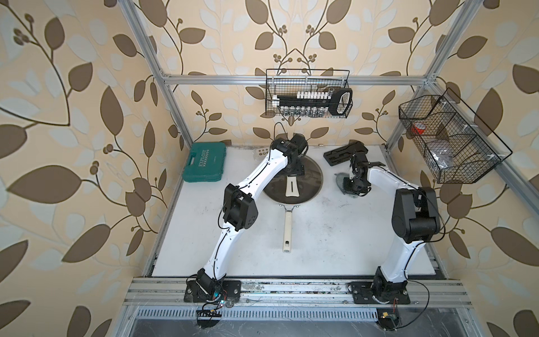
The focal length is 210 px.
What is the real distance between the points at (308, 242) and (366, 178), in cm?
36.9
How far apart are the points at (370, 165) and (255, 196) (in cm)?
40.9
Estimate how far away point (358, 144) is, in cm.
122.1
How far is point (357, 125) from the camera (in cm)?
114.7
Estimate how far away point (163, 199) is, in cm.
98.1
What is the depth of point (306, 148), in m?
0.780
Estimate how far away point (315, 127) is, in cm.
116.2
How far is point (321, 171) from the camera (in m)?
1.001
